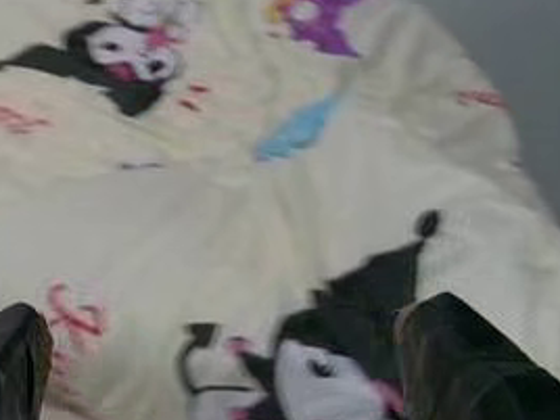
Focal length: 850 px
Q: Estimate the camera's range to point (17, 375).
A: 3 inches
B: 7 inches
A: A
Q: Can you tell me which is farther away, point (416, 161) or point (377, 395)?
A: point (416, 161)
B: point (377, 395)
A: A
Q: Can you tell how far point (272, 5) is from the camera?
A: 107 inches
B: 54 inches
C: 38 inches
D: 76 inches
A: C
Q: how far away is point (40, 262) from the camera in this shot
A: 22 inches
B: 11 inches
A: A
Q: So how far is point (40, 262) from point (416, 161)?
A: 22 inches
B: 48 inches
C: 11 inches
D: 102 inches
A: C
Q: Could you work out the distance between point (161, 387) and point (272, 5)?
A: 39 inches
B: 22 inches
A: B
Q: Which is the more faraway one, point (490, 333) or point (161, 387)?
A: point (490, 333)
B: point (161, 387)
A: B
